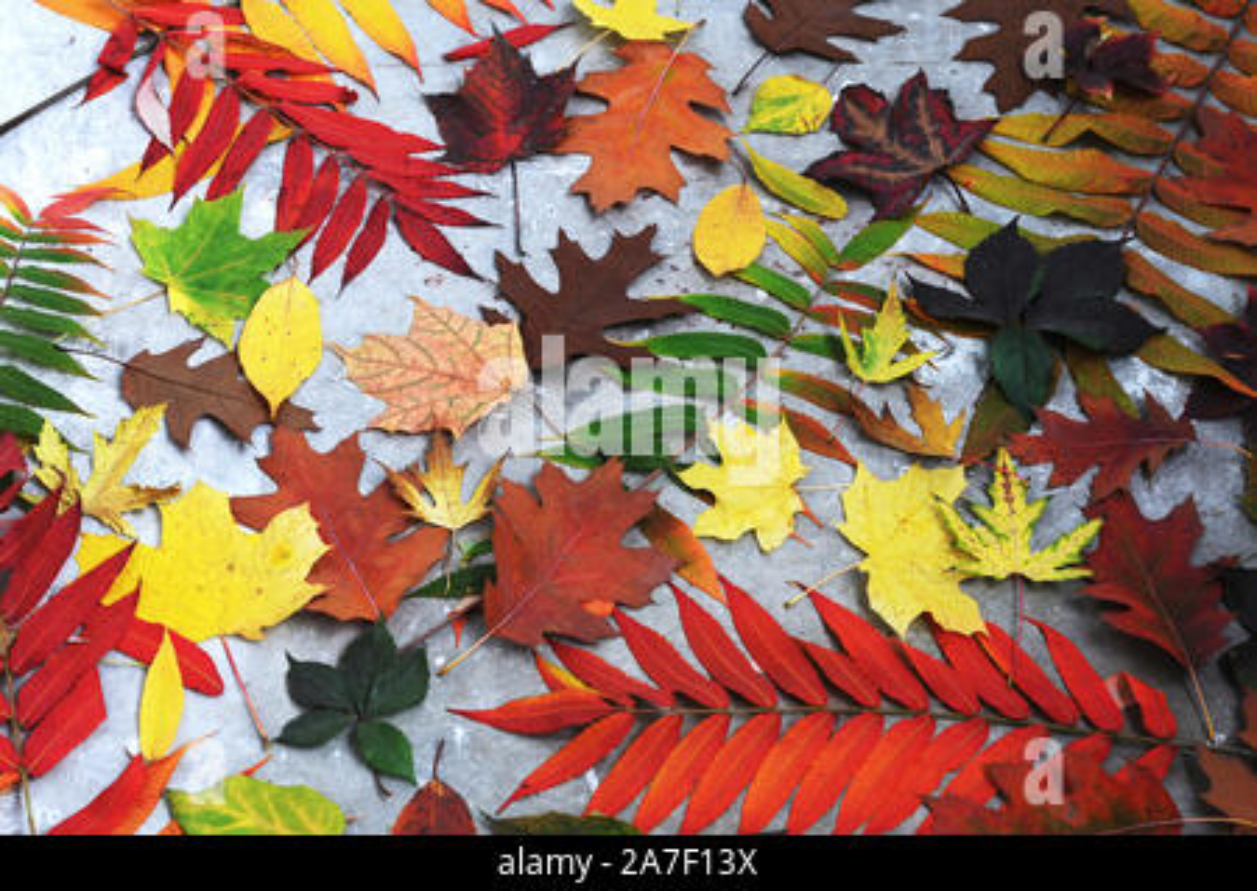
<question>What's the minimum gripper opening that fits around the green maple leaf at (x=210, y=263)?</question>
<answer>around 7.9 cm</answer>
<question>What's the minimum gripper opening that fits around the red leaflet at (x=546, y=713)?</question>
<answer>around 2.0 cm</answer>
<question>From this vantage point, how far off is the red leaflet at (x=546, y=713)?</question>
<answer>around 86.6 cm</answer>
<question>What is the length of the yellow maple leaf at (x=216, y=568) at its widest or tallest, whichever is longer?</question>
<answer>around 12.5 cm</answer>
<question>How much distance lies between the yellow maple leaf at (x=216, y=568) and the red leaflet at (x=546, y=713), point to point?</question>
<answer>around 18.9 cm</answer>
